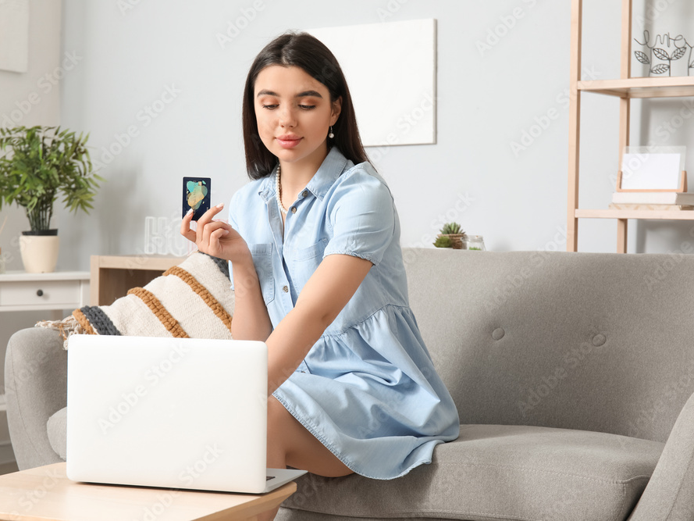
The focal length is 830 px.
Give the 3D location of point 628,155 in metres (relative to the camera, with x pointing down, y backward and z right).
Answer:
(-0.28, -2.23, 0.75)

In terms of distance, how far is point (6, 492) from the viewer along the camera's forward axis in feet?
3.29

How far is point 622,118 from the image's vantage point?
2353 mm

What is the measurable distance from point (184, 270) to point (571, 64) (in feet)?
3.90

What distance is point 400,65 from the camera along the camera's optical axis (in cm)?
275

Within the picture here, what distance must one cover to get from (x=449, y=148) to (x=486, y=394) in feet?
3.52

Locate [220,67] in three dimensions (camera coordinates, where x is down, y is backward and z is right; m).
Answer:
(-0.73, -3.16, -0.48)

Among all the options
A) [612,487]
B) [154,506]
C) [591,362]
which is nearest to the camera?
[154,506]

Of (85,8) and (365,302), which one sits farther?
(85,8)

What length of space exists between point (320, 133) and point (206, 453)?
656mm

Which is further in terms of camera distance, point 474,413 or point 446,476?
point 474,413

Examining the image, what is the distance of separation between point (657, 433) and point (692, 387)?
11cm

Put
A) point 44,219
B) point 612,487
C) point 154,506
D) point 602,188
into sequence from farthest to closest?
point 44,219
point 602,188
point 612,487
point 154,506

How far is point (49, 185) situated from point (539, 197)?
1.74 metres

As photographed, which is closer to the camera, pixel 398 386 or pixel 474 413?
pixel 398 386

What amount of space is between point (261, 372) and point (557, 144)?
1.75 metres

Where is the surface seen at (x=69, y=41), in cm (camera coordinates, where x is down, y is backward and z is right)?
(-93, -353, -118)

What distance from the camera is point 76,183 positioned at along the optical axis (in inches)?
123

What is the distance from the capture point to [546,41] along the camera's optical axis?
2.52 m

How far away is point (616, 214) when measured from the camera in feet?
7.19

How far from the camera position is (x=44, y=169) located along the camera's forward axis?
298cm

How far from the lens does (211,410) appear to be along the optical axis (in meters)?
1.00

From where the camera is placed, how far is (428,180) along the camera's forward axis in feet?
8.95
